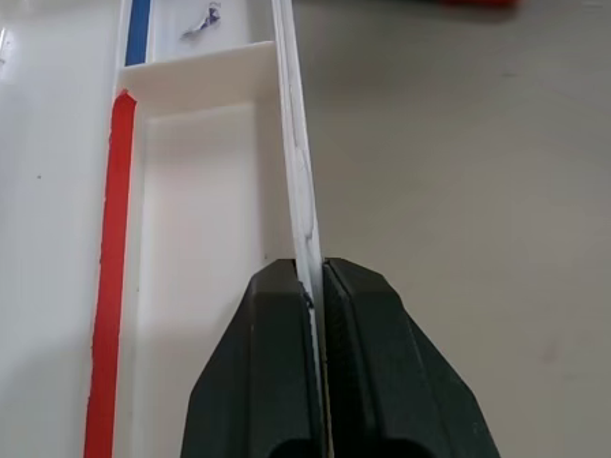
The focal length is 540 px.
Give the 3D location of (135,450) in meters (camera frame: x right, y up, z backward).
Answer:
(-0.033, -0.043, -0.102)

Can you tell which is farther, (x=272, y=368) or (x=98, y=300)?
(x=98, y=300)

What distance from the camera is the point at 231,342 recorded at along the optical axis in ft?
0.233

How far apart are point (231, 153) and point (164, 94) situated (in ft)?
0.079

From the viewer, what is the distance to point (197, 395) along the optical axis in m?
0.064

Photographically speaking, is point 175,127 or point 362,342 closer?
point 362,342

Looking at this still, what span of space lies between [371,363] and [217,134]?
3.53 inches

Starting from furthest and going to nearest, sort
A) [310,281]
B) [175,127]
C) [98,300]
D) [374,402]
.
1. [175,127]
2. [98,300]
3. [310,281]
4. [374,402]

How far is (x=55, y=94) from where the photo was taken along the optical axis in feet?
0.507

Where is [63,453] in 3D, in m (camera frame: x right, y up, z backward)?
(-0.049, -0.046, -0.105)

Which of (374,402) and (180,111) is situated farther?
(180,111)

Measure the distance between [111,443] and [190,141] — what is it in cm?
7.6

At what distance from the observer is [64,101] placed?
152 mm

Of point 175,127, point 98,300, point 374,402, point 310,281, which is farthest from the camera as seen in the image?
point 175,127

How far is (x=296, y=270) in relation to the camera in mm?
88

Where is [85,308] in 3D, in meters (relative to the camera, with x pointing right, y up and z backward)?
(-0.051, -0.018, -0.120)

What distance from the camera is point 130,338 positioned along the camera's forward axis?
11.3 cm

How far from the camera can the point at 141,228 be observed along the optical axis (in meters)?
0.130

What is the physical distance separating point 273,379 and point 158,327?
58 mm

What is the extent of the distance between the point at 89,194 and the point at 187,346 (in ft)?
0.169

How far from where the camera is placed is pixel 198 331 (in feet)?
0.370

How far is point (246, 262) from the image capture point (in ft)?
0.397
